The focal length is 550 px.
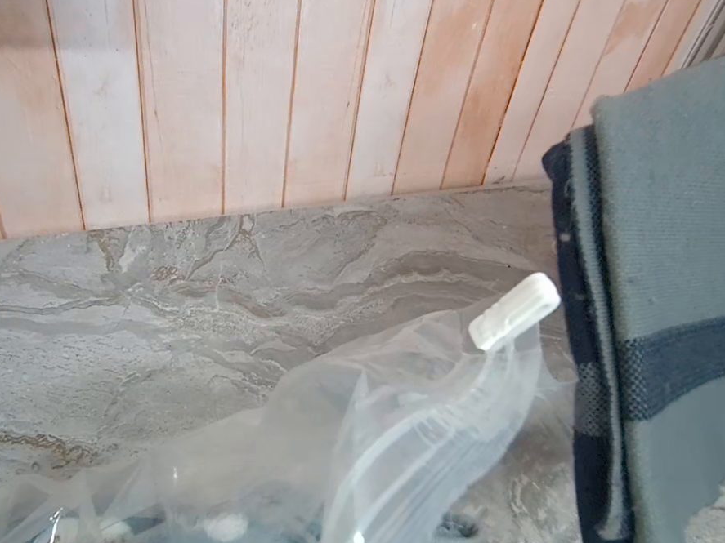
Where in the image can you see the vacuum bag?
(398,459)

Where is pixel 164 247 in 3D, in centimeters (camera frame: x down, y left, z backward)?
(-1.8, 18.4, -49.5)

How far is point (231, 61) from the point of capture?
497mm

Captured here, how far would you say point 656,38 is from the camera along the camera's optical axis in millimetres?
713

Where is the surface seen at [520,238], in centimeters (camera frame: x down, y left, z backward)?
(-3.0, -16.8, -61.7)

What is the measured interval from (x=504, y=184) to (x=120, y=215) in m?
0.46

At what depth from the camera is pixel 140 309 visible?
0.44 m

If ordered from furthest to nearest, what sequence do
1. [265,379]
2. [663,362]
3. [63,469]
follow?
[265,379] → [63,469] → [663,362]

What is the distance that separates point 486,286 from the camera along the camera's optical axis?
54.5cm

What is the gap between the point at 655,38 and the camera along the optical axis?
0.71 meters

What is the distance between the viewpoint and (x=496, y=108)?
0.66 meters

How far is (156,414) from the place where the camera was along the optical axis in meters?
0.37

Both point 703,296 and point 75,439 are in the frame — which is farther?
point 75,439

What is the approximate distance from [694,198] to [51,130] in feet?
1.53

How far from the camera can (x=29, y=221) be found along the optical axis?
49.1 cm

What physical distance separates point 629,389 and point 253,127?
40.6 cm

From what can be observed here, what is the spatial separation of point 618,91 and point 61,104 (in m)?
0.64

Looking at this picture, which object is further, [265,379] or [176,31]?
[176,31]
